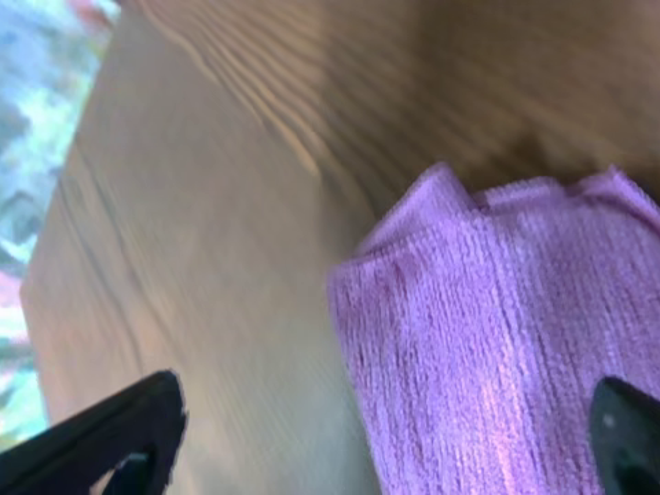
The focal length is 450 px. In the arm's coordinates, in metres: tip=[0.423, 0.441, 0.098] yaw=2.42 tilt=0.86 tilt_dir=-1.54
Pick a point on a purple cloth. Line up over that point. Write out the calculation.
Purple cloth: at (517, 290)
Spot straight below the gripper: (498, 379)
Gap right in the image ~ 0.006 m
Gap up in the image ~ 0.028 m
Image right, in the arm's axes = (cos(yaw), sin(yaw)) = (cos(2.42), sin(2.42)) = (-0.751, 0.661)
Image up, in the arm's axes = (-sin(yaw), cos(yaw)) = (-0.661, -0.751)
Move = gap right * image right + gap up * image up = 0.006 * (-0.751, 0.661) + 0.028 * (-0.661, -0.751) = (-0.023, -0.017) m
New position = tip + move = (0.423, 0.441) + (-0.023, -0.017) = (0.400, 0.424) m
Length of the move = sqrt((-0.023)**2 + (-0.017)**2) = 0.029 m
Already lined up (within 0.02 m)? 0.029 >= 0.02, so no
